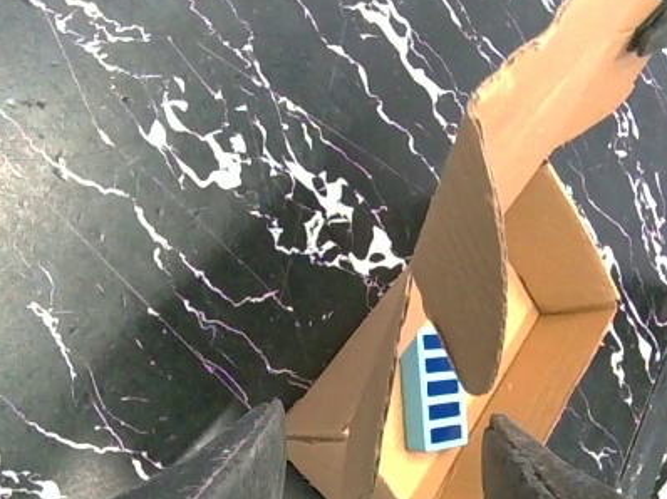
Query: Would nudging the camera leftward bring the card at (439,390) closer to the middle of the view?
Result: no
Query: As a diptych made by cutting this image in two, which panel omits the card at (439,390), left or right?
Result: left
